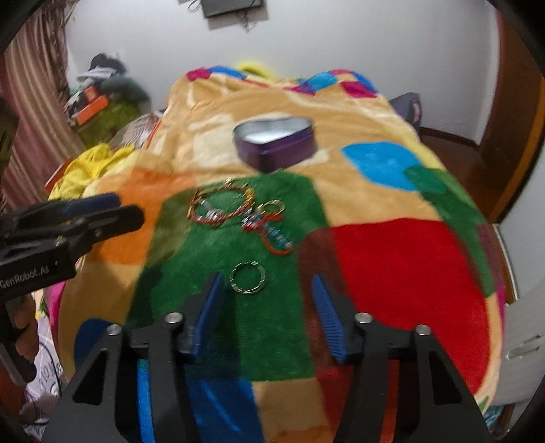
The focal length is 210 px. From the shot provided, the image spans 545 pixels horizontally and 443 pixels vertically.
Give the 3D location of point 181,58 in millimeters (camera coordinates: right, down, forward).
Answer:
(-623, -1242, 1109)

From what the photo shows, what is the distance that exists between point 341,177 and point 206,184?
0.139 metres

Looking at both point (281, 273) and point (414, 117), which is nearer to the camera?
point (281, 273)

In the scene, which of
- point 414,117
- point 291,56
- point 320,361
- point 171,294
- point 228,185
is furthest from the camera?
point 291,56

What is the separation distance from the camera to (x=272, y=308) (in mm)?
118

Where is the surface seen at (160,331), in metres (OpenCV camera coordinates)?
(-0.039, 0.039, 0.064)

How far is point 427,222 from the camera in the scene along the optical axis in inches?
5.18

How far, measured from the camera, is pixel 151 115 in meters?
0.924

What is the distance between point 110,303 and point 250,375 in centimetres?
11.3

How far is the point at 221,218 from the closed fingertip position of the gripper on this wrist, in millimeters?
72

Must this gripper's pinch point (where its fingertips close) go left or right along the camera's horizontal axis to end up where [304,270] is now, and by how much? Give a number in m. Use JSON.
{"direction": "right", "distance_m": 0.024}

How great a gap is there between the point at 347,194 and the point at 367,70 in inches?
58.86

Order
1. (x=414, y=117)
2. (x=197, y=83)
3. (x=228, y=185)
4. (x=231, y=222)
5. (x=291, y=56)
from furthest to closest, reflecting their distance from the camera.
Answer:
(x=291, y=56) > (x=414, y=117) > (x=197, y=83) > (x=228, y=185) > (x=231, y=222)

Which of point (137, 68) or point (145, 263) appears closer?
point (145, 263)

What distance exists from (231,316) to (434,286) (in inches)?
5.29

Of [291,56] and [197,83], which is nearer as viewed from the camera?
[197,83]

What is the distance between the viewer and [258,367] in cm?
9.5

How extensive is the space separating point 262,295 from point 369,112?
58.5cm

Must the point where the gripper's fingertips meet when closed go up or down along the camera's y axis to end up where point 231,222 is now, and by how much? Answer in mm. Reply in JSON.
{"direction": "up", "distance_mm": 39}

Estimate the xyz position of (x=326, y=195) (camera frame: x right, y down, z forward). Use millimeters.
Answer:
(49, -24, 165)

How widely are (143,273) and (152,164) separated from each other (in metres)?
0.161

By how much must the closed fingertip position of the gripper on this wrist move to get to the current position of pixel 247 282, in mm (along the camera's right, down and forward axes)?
(-13, 0, 2)

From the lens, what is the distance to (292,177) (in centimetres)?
18.9

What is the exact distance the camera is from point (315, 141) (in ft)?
0.758

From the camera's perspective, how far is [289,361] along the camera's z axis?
0.097 m

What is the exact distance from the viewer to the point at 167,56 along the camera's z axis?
108.2 centimetres

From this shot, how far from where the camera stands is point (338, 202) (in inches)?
6.23
